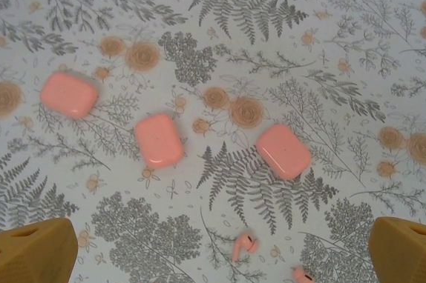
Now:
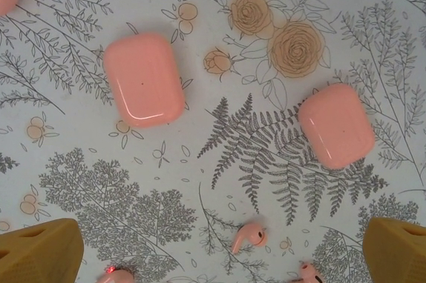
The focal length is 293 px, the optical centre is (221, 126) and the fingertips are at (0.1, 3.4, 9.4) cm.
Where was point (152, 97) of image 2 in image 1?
[163, 146]
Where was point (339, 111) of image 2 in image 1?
[279, 138]
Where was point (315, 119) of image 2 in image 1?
[266, 147]
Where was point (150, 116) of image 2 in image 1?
[162, 159]
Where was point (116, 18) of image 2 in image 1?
[141, 111]
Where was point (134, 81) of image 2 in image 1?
[152, 138]
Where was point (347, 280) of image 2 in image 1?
out of view
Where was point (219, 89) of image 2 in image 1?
[204, 141]
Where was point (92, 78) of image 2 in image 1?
[127, 146]
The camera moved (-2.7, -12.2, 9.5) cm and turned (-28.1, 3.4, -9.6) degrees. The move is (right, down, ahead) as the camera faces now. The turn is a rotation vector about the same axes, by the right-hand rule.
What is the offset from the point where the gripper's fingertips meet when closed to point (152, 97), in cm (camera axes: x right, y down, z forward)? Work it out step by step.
Same point in image 1: (163, 146)
Lens distortion: small
Corrected for the turn = (163, 146) rotated by (28.1, -3.4, 9.6) degrees = (148, -19)
Parallax in y = -19 - 97 = -116 px
Pixels from centre = -19 - 126 = -145 px
Depth = (focal length × move down - pixels from centre × move ahead) / parallax = (293 × (-12.2) - (-145) × 9.5) / (-116) = (-3574.6 - (-1377.5)) / (-116) = -2197.1 / (-116) = 18.9 cm
Right of the camera = (x - centre x) × depth / focal length = (152 - 221) × 18.9 / 293 = -4.5 cm
Down from the camera = (y - centre y) × depth / focal length = (97 - 126) × 18.9 / 293 = -1.9 cm
From the fingertips = (right, down, depth) - fingertips = (-4.5, -1.9, 18.9) - (0.1, 3.4, 9.4) = (-4.6, -5.3, 9.5) cm
Would closing now pinch that exact spot? no
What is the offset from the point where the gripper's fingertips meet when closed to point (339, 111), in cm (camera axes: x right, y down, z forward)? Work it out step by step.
Same point in image 1: (279, 138)
Lens distortion: small
Corrected for the turn = (279, 138) rotated by (28.1, -3.4, 9.6) degrees = (276, -4)
Parallax in y = -4 - 111 = -115 px
Pixels from centre = -4 - 126 = -130 px
Depth = (focal length × move down - pixels from centre × move ahead) / parallax = (293 × (-12.2) - (-130) × 9.5) / (-115) = (-3574.6 - (-1235)) / (-115) = -2339.6 / (-115) = 20.3 cm
Right of the camera = (x - centre x) × depth / focal length = (339 - 221) × 20.3 / 293 = 8.2 cm
Down from the camera = (y - centre y) × depth / focal length = (111 - 126) × 20.3 / 293 = -1.0 cm
From the fingertips = (right, down, depth) - fingertips = (8.2, -1.0, 20.3) - (0.1, 3.4, 9.4) = (8.1, -4.4, 10.9) cm
Would closing now pinch that exact spot? no
